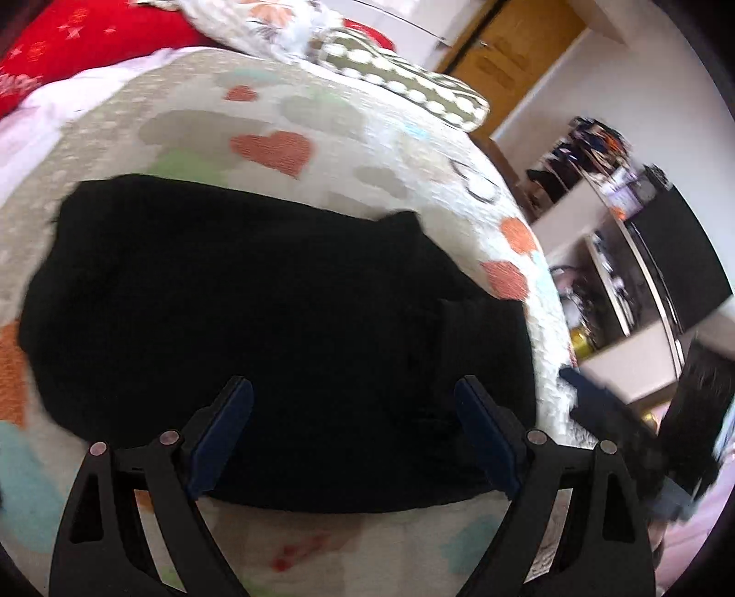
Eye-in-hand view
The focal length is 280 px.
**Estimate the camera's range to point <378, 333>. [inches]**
7.0 in.

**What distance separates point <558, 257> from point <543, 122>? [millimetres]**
1648 mm.

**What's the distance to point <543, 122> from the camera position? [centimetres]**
183.6 cm.

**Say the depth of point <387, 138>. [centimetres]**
34.8 cm.

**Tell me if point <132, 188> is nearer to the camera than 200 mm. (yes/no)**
Yes.

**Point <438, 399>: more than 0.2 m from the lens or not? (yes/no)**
No.

